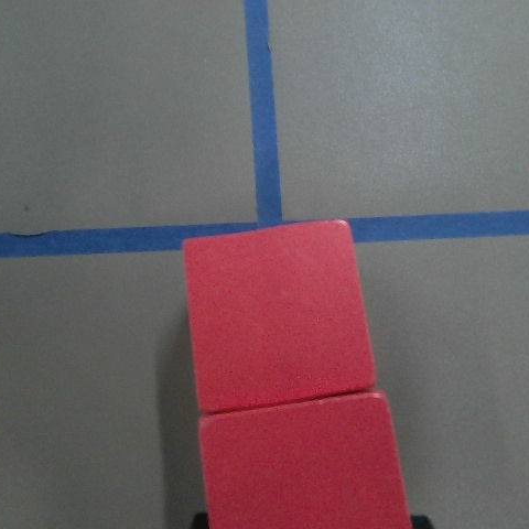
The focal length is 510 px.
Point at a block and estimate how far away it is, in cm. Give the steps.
Position in the image: (279, 324)
Edges: (263, 229), (289, 402)
Size in the image = sqrt((289 - 263)^2 + (402 - 229)^2) = 175 px
True size: about 5.0 cm
Distance = focal length * true size / size in the image = 510 * 5.0 / 175 = 14.6 cm
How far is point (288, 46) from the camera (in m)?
0.217
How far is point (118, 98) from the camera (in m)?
0.214
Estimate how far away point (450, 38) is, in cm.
21.7
